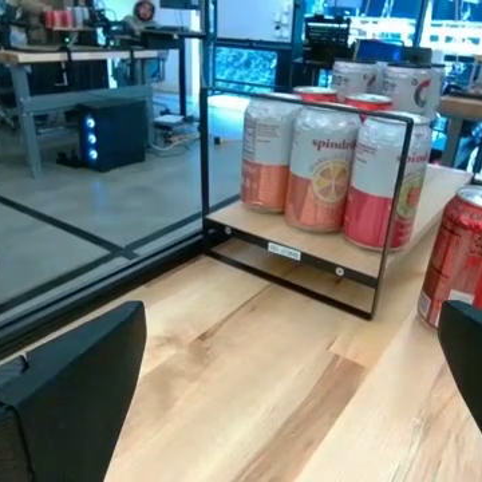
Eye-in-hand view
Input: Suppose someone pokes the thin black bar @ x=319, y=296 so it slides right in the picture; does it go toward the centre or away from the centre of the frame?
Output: away from the centre
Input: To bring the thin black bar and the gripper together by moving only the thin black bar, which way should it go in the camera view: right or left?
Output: left
